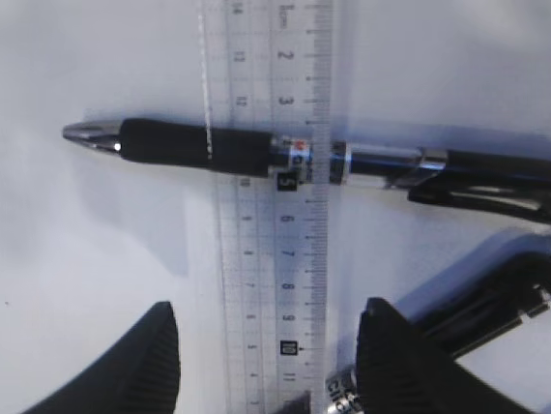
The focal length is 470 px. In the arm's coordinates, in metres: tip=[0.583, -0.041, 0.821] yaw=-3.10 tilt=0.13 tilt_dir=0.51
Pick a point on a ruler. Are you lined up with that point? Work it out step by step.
Ruler: at (266, 47)
Where the gripper would land: (271, 268)
Gap right in the image ~ -0.003 m
Gap up in the image ~ 0.060 m
Image right, in the arm's axes = (cos(yaw), sin(yaw)) = (cos(-3.10), sin(-3.10)) = (-0.999, -0.042)
Image up, in the arm's axes = (-sin(yaw), cos(yaw)) = (0.042, -0.999)
Move = gap right * image right + gap up * image up = -0.003 * (-0.999, -0.042) + 0.060 * (0.042, -0.999) = (0.006, -0.060) m
Target = tip + move = (0.583, -0.041) + (0.006, -0.060) = (0.589, -0.101) m
Distance to move = sqrt(0.006**2 + (-0.060)**2) = 0.060 m
Lined up (within 0.02 m)? 0.060 >= 0.02, so no
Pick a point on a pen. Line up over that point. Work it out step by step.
Pen: at (529, 189)
Where the gripper would land: (271, 268)
Gap right in the image ~ 0.062 m
Gap up in the image ~ 0.030 m
Image right, in the arm's axes = (cos(yaw), sin(yaw)) = (cos(-3.10), sin(-3.10)) = (-0.999, -0.042)
Image up, in the arm's axes = (-sin(yaw), cos(yaw)) = (0.042, -0.999)
Move = gap right * image right + gap up * image up = 0.062 * (-0.999, -0.042) + 0.030 * (0.042, -0.999) = (-0.061, -0.033) m
Target = tip + move = (0.583, -0.041) + (-0.061, -0.033) = (0.522, -0.074) m
Distance to move = sqrt((-0.061)**2 + (-0.033)**2) = 0.069 m
Lined up before the move (within 0.02 m)? 0.069 >= 0.02, so no
